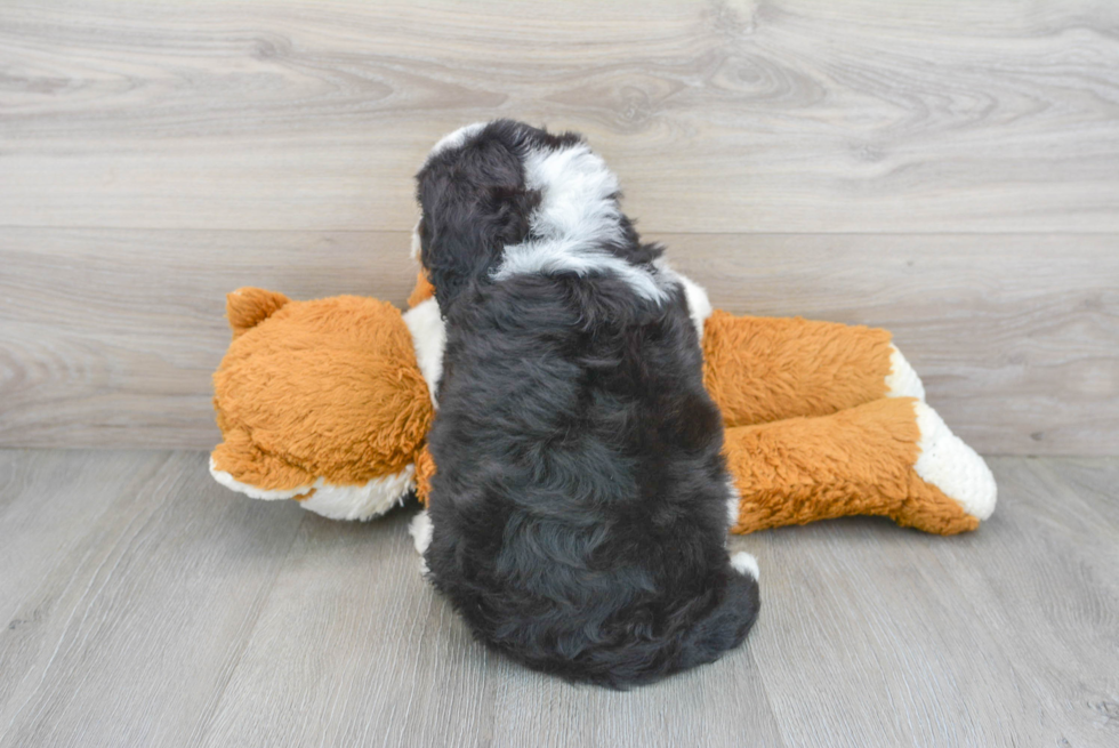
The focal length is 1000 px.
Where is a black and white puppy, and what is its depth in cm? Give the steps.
Location: (569, 421)
Opposite edges: (500, 120), (633, 682)
Size in the image = sqrt((633 - 500)^2 + (682 - 120)^2) = 578 px
Real size ≈ 28.9 cm
Distance = focal length * real size / size in the image = 1000 * 28.9 / 578 = 50.0 cm
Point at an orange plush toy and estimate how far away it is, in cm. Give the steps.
Location: (758, 374)
Opposite edges: (216, 391), (981, 459)
Size in the image = sqrt((981 - 216)^2 + (459 - 391)^2) = 768 px
Real size ≈ 47.2 cm
Distance = focal length * real size / size in the image = 1000 * 47.2 / 768 = 61.5 cm
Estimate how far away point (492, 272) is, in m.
0.515
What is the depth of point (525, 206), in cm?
51.8
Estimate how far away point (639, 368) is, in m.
0.501
